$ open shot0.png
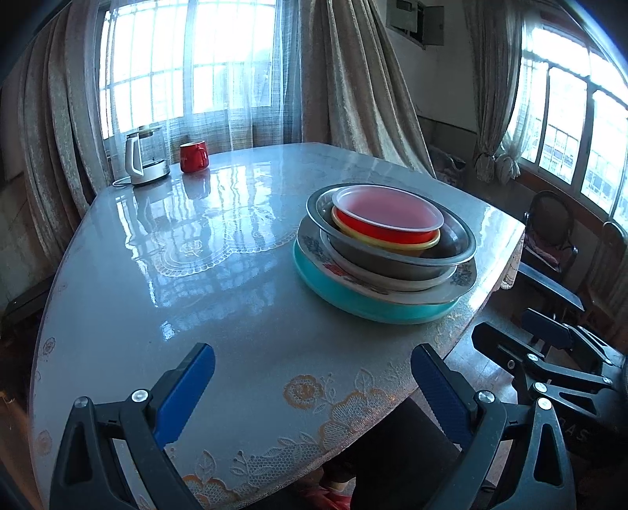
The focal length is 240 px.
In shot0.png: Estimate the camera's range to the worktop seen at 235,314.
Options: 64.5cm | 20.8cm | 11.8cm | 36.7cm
20.8cm
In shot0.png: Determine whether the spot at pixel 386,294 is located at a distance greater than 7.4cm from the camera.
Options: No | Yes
Yes
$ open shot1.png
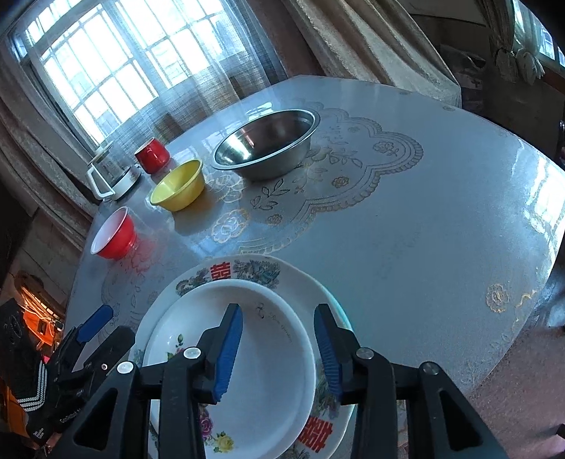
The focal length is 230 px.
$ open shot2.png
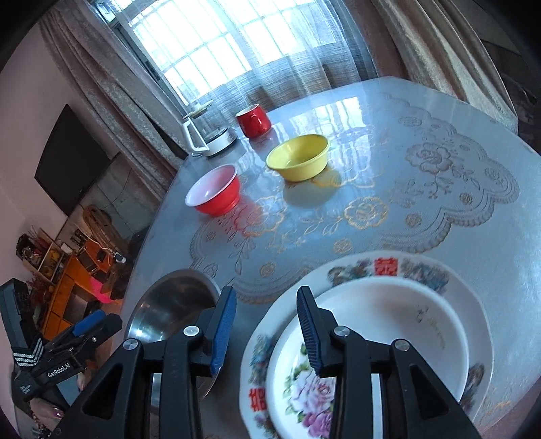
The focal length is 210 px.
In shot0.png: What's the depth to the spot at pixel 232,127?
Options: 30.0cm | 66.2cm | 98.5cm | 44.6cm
98.5cm
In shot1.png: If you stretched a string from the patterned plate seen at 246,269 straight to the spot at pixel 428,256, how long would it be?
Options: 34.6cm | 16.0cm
16.0cm
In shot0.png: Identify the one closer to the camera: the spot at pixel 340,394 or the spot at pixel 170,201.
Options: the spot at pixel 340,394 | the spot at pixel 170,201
the spot at pixel 340,394
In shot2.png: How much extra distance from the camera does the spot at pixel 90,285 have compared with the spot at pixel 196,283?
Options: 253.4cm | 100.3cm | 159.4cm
159.4cm
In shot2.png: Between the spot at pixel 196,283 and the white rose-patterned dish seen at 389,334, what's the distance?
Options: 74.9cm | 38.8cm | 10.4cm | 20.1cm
20.1cm
